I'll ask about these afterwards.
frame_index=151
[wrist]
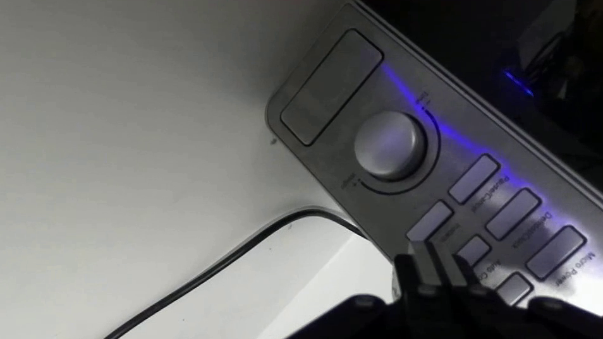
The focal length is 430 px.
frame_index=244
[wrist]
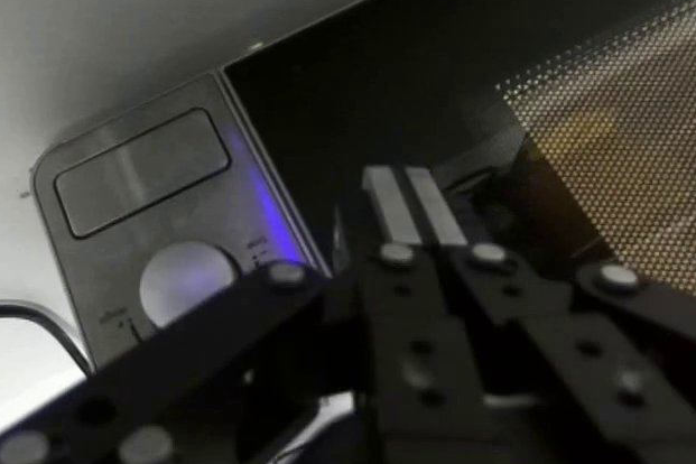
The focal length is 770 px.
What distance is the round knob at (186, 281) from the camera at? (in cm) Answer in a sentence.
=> The round knob at (186, 281) sits 23.9 cm from the camera.
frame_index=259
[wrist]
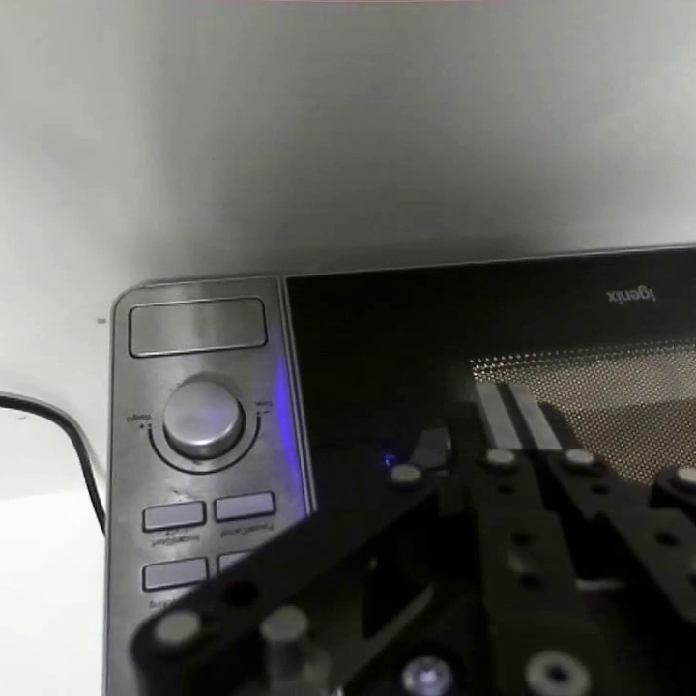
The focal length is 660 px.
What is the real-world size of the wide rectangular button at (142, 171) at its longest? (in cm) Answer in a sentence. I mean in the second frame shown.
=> At its longest, the wide rectangular button at (142, 171) measures roughly 6.0 cm.
